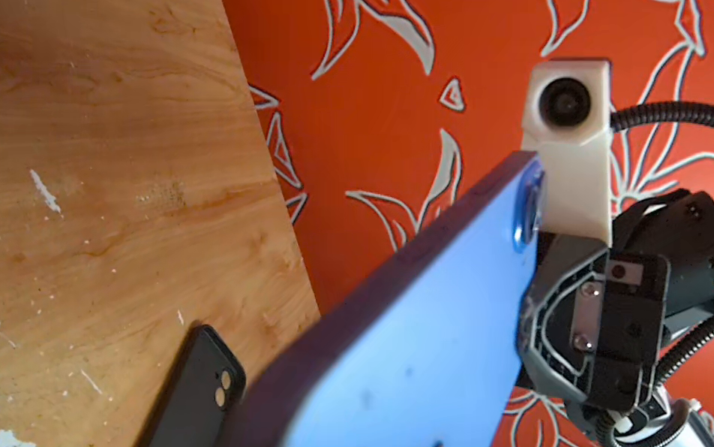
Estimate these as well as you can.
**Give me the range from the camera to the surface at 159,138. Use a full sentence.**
The distance between the lens and the surface at 159,138 is 46.5 cm.

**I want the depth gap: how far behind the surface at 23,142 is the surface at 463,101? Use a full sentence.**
The surface at 463,101 sits deeper in the scene than the surface at 23,142, by 38.3 cm.

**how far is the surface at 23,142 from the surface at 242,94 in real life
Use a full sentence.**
The distance separating the surface at 242,94 and the surface at 23,142 is roughly 35.4 cm.

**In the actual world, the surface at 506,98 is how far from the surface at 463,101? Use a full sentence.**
The Euclidean distance from the surface at 506,98 to the surface at 463,101 measures 5.8 cm.

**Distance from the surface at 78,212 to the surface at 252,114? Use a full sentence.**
distance from the surface at 252,114 to the surface at 78,212 is roughly 34.3 cm

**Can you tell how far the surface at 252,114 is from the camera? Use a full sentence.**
The camera depth at the surface at 252,114 is 66.9 cm.

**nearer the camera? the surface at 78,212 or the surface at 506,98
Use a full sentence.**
Between the surface at 78,212 and the surface at 506,98, the one that comes first in depth is the surface at 78,212.

